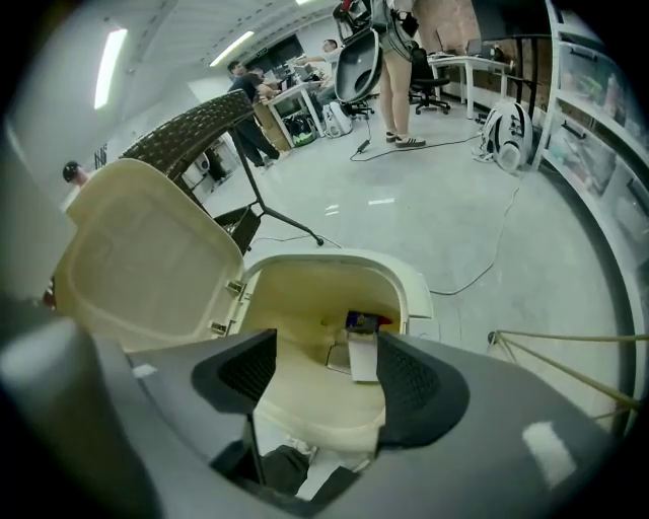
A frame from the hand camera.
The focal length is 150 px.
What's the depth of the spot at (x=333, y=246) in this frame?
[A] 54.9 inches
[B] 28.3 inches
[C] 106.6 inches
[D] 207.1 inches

B

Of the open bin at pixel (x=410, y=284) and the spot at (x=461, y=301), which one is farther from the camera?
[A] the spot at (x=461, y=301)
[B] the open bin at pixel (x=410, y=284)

A

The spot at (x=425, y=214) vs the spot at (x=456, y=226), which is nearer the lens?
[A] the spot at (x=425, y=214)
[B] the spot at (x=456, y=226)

B

